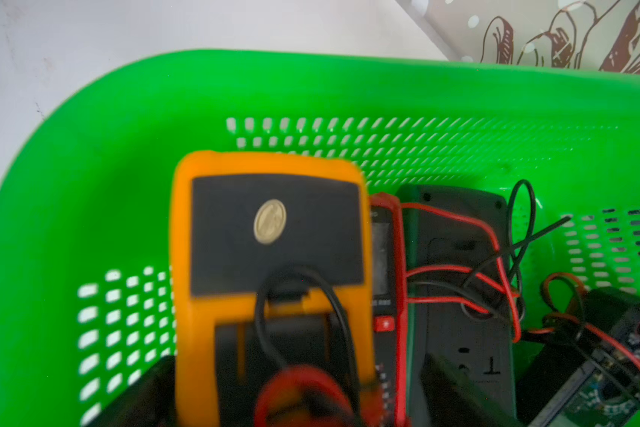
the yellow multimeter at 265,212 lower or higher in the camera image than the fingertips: Higher.
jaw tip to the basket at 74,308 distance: 7.7 centimeters.
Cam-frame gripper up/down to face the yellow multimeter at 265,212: Up.
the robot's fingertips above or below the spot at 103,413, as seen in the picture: Above.
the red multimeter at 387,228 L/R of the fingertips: Right.
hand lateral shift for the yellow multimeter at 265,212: Left by 1.2 centimeters.
